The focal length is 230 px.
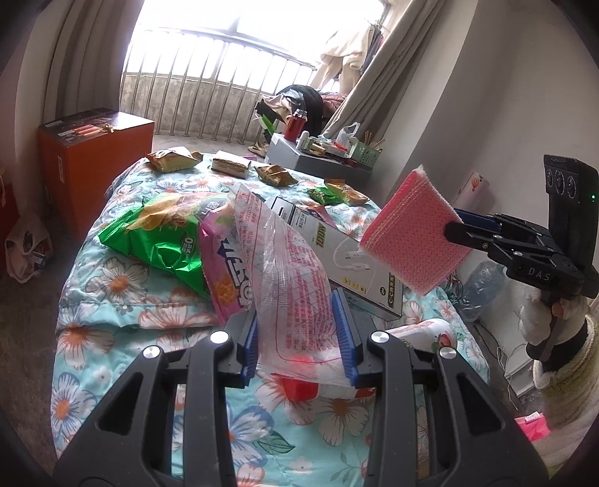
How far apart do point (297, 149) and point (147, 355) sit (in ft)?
3.94

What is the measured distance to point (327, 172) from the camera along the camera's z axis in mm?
1246

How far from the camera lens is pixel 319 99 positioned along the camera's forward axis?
154.7 centimetres

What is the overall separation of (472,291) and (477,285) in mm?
57

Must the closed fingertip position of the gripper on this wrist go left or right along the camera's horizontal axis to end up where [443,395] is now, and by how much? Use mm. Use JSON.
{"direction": "right", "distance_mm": 44}

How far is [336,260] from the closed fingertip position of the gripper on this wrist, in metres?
0.14

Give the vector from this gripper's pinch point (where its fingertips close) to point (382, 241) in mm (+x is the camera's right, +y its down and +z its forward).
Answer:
(71, -33, 62)

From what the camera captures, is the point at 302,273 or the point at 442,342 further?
the point at 442,342

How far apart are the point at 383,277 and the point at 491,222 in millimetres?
161

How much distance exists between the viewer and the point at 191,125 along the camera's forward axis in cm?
189.6

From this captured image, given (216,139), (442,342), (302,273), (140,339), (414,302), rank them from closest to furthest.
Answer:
(302,273) < (140,339) < (442,342) < (414,302) < (216,139)

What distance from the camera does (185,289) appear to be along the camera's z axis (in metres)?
0.21

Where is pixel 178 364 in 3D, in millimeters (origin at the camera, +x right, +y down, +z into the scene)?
(-43, 43, 62)

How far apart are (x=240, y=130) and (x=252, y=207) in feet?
7.89

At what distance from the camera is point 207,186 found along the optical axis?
0.35m

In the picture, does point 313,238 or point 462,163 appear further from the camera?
point 462,163

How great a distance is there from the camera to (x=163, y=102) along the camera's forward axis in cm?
159.7

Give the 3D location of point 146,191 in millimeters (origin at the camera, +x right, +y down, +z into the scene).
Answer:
(-235, -72, 286)

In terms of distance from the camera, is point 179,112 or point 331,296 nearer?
point 331,296

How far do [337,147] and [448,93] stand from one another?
862mm

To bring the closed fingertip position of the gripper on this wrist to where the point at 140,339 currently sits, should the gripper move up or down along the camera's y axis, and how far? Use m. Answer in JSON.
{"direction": "down", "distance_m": 0.055}

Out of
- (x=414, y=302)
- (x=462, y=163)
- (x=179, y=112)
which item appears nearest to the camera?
(x=414, y=302)

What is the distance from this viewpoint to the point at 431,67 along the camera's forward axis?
1023 mm

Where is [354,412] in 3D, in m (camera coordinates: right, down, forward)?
(0.052, 0.170, 0.174)

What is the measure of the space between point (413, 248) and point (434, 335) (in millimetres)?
107

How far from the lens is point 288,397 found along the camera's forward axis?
0.541 feet

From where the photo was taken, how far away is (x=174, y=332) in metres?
0.17
